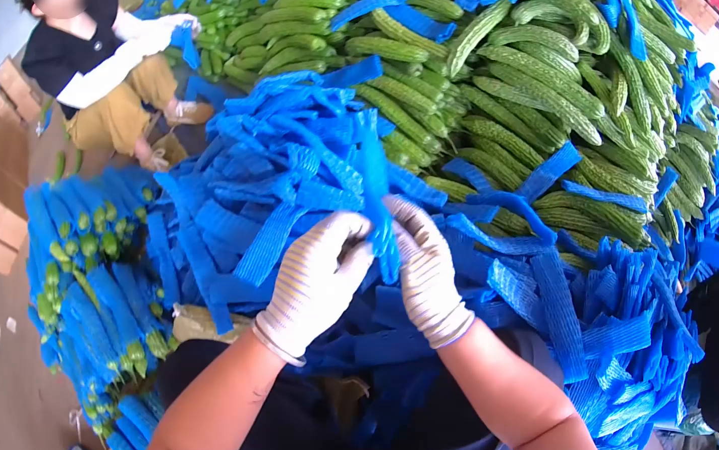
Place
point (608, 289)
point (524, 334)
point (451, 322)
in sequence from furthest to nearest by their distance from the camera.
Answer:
point (608, 289) > point (524, 334) > point (451, 322)

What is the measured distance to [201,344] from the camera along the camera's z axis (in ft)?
1.20

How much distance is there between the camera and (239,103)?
1.940 ft

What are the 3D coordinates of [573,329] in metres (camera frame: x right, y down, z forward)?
(0.342, 0.168, 0.392)

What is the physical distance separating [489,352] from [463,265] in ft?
0.98

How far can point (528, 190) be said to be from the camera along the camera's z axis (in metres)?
0.64

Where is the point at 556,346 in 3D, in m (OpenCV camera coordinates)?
(0.316, 0.196, 0.399)

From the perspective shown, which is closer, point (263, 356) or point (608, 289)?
point (263, 356)

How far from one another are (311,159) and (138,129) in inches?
25.38

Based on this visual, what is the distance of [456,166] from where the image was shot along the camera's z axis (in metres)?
0.73

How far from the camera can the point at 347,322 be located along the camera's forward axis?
1.955 feet

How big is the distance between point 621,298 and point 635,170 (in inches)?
14.71

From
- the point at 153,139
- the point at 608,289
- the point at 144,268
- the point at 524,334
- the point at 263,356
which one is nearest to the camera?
the point at 263,356

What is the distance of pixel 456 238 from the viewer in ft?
1.92

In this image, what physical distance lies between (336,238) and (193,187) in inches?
19.79

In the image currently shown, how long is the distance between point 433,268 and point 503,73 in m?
0.59

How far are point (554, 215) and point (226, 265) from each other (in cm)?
73.6

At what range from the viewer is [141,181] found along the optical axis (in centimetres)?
73.0

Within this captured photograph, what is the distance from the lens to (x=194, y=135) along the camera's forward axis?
1010 millimetres

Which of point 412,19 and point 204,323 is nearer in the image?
point 204,323

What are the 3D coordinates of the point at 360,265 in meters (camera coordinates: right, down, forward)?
(0.001, 0.037, 0.280)

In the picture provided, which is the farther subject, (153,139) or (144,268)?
(153,139)

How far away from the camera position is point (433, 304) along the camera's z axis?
28.7 cm
